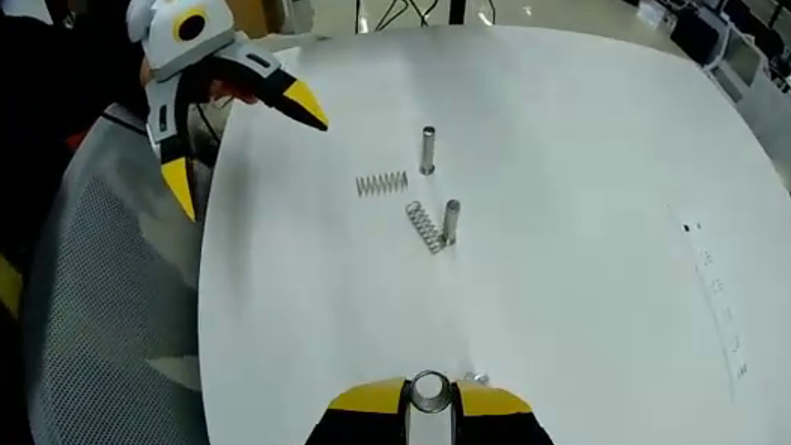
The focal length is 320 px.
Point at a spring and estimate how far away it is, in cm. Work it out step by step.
Location: (384, 184)
Edges: (356, 187), (407, 180)
Size in pixels = sqrt((407 - 356)^2 + (187 - 180)^2) = 51 px
True size: about 5.3 cm
Distance = focal length * true size / size in pixels = 320 * 5.3 / 51 = 33.3 cm
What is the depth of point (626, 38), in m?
2.20
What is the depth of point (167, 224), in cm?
26.7
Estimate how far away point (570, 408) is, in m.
0.23
